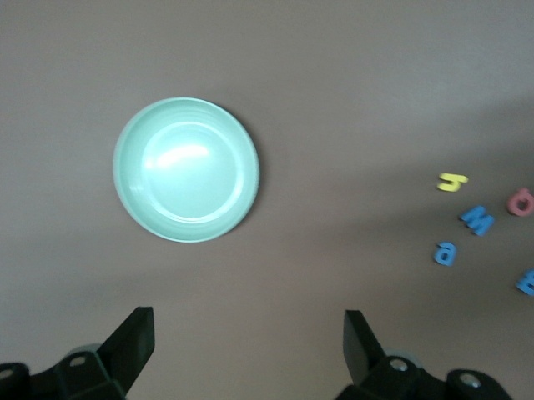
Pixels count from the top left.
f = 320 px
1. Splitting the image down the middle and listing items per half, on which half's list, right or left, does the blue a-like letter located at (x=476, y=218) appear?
right
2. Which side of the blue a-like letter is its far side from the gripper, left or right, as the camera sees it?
right
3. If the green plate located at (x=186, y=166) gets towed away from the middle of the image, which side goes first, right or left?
left
